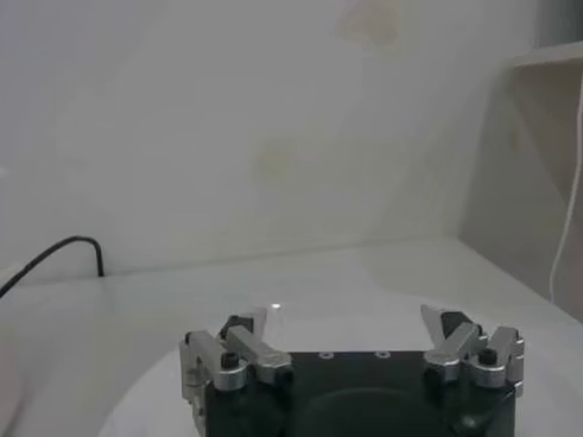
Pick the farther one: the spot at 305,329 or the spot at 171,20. Between the spot at 305,329 and the spot at 171,20, the one lying at greater depth is the spot at 171,20.
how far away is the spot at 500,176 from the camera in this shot The spot at 500,176 appears at a camera distance of 585mm.
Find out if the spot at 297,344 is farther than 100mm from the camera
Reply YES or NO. YES
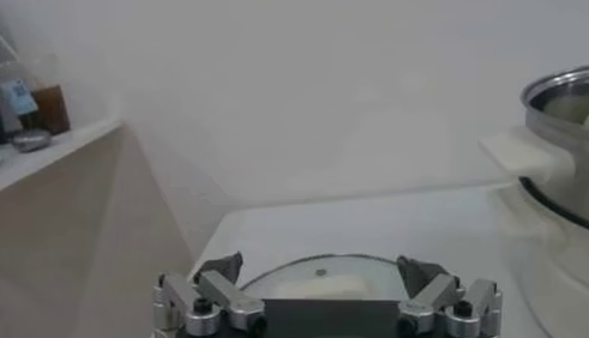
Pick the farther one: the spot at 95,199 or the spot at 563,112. Between the spot at 95,199 and the spot at 563,112, the one lying at greater depth is the spot at 95,199.
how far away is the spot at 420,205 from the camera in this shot The spot at 420,205 appears at a camera distance of 635mm.
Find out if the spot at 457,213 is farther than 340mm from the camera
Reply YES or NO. YES
